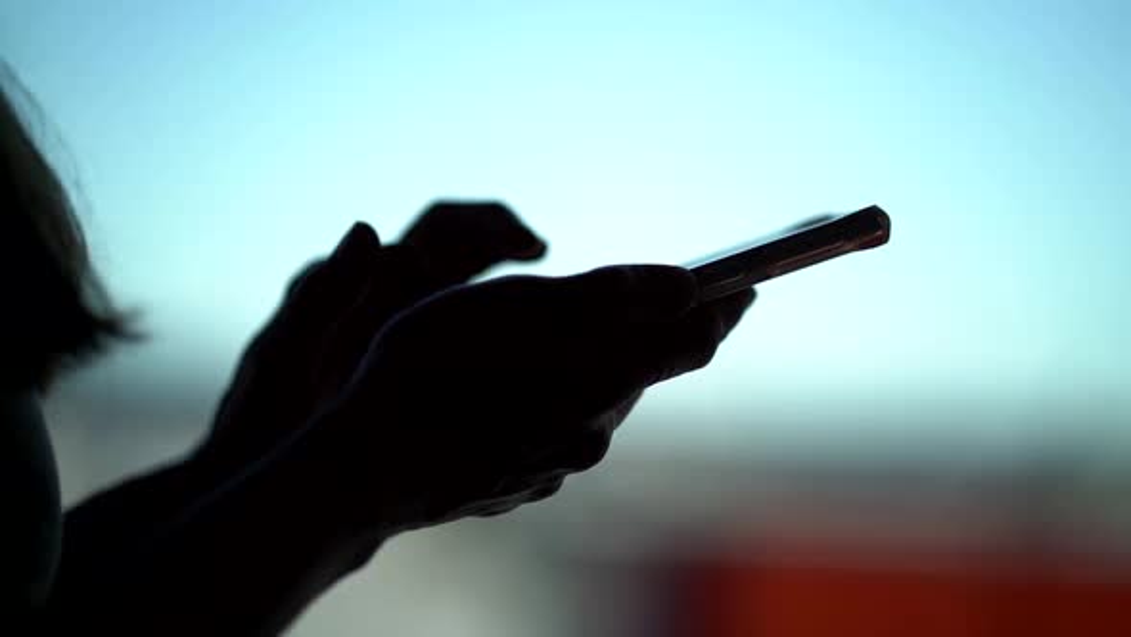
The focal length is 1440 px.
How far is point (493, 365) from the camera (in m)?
0.468
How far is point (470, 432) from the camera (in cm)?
46.7
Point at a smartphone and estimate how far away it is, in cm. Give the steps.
Pixel: (790, 252)
Edge pixels: (698, 283), (890, 219)
Span in the image = √((890 − 698)² + (283 − 219)²) = 202 px
Real span ≈ 7.0 cm
Depth = focal length × real span ÷ span in the image = 1440 × 7.0 ÷ 202 = 49.9 cm
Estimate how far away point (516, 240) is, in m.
0.607
